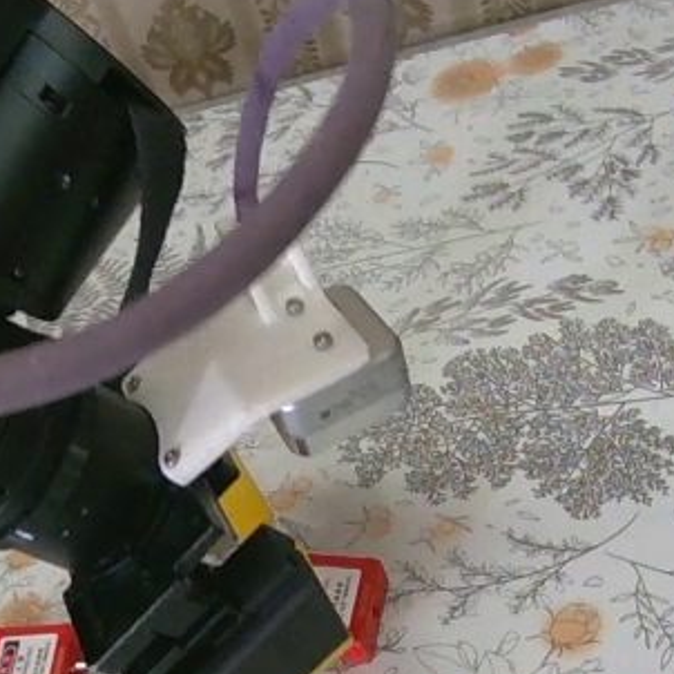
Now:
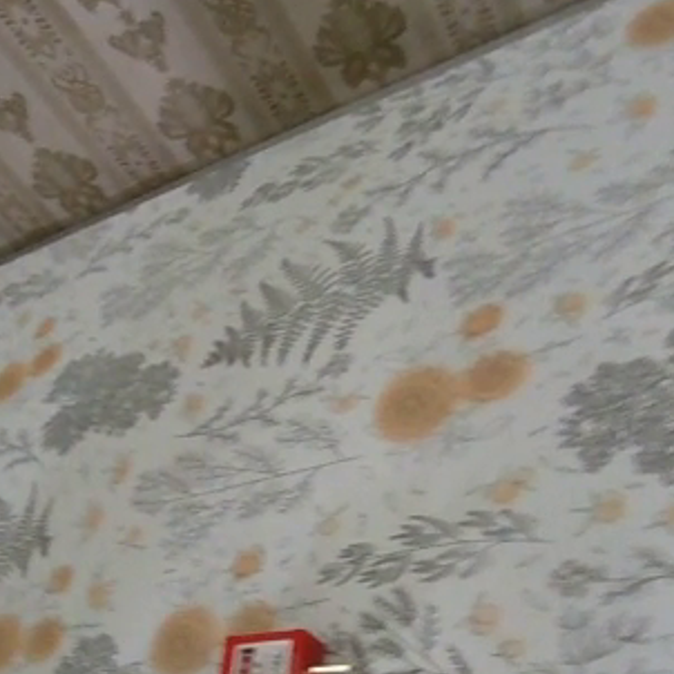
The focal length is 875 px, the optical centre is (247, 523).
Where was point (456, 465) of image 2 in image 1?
hidden
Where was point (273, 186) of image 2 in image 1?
hidden
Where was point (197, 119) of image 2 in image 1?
hidden
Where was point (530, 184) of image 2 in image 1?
[335, 210]
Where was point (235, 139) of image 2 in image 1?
hidden
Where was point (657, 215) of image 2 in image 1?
[445, 254]
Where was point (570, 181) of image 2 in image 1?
[371, 213]
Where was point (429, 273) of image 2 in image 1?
hidden
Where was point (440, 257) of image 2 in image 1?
hidden
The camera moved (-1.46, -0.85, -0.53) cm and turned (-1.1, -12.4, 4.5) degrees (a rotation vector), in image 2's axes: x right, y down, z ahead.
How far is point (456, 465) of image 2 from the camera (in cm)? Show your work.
Same point in image 1: hidden, so can't triangulate
Estimated depth ≈ 41.8 cm
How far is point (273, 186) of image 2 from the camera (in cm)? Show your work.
Same point in image 1: hidden, so can't triangulate
Estimated depth ≈ 61.7 cm
